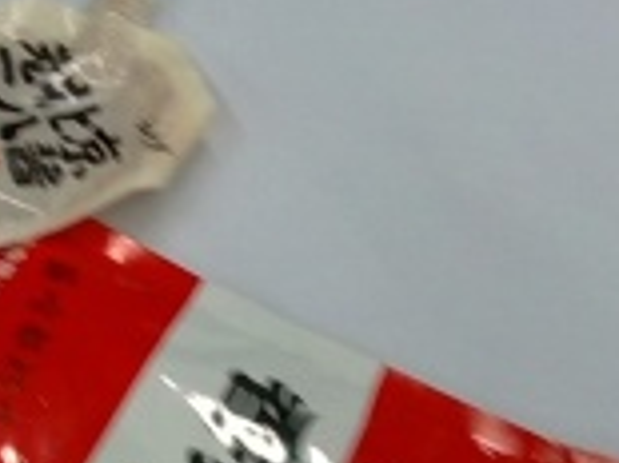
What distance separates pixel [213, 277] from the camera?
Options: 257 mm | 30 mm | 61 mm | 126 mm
257 mm
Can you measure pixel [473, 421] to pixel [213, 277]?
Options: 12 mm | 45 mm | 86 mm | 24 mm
86 mm
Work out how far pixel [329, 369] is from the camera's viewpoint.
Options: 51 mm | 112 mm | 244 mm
244 mm
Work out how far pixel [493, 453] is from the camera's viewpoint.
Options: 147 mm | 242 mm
242 mm
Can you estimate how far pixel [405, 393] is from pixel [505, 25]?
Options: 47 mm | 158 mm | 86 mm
158 mm
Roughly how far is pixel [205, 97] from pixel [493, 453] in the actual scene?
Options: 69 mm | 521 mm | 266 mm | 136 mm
136 mm
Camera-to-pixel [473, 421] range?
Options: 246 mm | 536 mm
246 mm
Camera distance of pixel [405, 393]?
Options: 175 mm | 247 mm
247 mm
